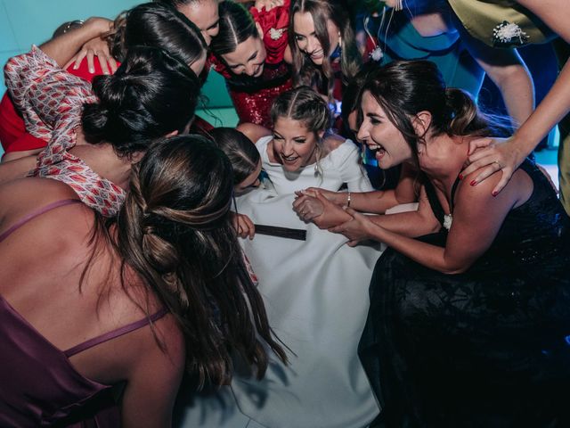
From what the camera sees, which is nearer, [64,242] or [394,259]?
[64,242]

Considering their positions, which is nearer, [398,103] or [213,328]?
[213,328]

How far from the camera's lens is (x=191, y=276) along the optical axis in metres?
1.14

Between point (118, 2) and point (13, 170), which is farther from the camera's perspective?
point (118, 2)

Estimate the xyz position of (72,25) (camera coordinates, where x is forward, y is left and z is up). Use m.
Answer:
(2.22, 1.05, 0.93)

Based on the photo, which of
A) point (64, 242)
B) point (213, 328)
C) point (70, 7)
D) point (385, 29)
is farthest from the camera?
point (70, 7)

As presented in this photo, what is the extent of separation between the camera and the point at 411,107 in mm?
1569

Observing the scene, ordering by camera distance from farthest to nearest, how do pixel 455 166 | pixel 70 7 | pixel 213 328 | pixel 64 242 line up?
pixel 70 7
pixel 455 166
pixel 213 328
pixel 64 242

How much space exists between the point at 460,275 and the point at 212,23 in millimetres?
1593

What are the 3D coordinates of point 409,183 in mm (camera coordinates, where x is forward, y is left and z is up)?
(2070, -574, 142)

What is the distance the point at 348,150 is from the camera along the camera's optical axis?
2.34 metres

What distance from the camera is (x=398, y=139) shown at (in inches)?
66.0

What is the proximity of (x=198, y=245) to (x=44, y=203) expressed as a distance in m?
0.37

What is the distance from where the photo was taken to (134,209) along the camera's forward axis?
1.04m

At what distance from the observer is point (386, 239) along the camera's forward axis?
176cm

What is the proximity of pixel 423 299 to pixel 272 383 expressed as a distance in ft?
2.14

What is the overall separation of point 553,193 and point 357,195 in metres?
0.85

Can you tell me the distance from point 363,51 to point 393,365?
1.67 metres

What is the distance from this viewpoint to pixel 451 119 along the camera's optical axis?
5.15 feet

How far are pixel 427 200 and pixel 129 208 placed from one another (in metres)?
1.31

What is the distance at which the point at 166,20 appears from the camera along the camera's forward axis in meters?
1.74

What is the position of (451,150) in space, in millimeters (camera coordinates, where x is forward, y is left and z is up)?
(1562, -579, 222)

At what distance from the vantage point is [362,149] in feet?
7.43
